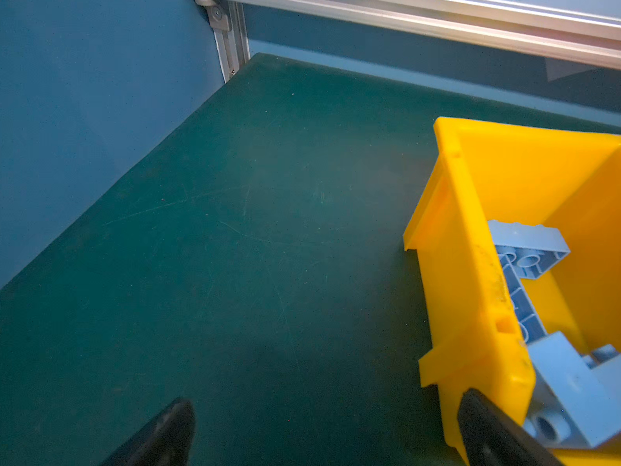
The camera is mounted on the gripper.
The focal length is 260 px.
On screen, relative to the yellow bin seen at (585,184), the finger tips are lower.
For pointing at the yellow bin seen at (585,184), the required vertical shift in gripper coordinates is up.
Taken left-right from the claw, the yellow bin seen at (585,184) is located 16.9 cm to the right.
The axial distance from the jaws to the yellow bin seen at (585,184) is 10.3 cm.
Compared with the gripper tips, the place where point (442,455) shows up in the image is lower.
